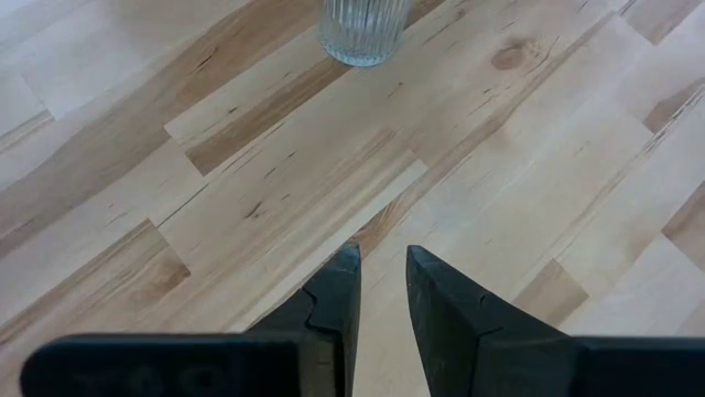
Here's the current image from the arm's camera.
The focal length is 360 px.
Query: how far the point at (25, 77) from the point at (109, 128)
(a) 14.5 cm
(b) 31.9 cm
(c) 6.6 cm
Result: (c)
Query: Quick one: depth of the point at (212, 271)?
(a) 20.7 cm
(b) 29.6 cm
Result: (a)
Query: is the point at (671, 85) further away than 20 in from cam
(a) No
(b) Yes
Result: (a)
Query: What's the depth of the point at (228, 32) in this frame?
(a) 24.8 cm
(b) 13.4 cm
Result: (a)
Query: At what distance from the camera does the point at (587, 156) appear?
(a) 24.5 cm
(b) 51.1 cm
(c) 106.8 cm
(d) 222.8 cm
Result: (a)
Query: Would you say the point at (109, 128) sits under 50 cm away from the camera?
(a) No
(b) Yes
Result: (b)
